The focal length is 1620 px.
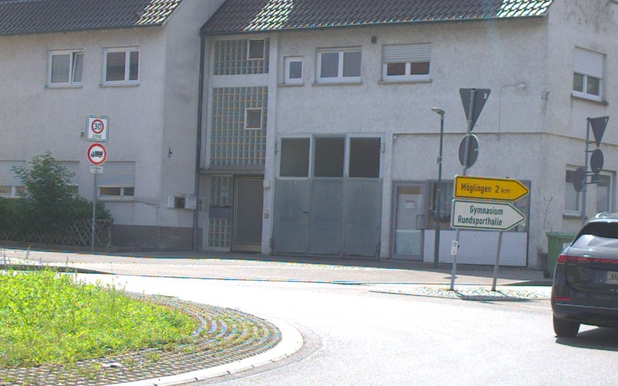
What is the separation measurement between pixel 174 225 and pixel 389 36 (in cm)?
782

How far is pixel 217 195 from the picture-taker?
45.9 meters

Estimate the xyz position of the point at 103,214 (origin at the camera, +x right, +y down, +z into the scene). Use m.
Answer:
(-5.56, 0.58, 43.52)

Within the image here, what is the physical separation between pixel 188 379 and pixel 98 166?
34588 millimetres

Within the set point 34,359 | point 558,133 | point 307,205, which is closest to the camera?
point 34,359

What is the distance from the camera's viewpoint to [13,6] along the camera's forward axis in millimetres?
48951

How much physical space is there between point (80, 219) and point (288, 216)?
225 inches

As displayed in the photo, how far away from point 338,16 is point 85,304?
2974cm

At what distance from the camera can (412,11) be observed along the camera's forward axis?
1669 inches

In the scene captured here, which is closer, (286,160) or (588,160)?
(588,160)

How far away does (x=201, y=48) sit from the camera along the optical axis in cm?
4520

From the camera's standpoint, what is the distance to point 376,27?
142 feet

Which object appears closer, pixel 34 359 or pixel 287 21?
pixel 34 359

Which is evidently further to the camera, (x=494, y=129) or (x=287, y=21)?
(x=287, y=21)

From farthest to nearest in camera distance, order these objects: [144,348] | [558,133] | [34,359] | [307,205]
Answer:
[307,205] → [558,133] → [144,348] → [34,359]

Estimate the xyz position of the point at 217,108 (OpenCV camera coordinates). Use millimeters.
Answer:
(-2596, -2391, 45819)

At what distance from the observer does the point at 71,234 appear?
44.2m

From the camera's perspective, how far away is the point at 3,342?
12.1 metres

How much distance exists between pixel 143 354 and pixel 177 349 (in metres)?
0.40

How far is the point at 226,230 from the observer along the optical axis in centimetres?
4600

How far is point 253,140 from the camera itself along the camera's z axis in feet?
149

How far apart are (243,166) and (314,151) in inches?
80.9

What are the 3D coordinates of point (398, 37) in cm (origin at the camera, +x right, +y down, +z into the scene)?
(235, -406, 4278)
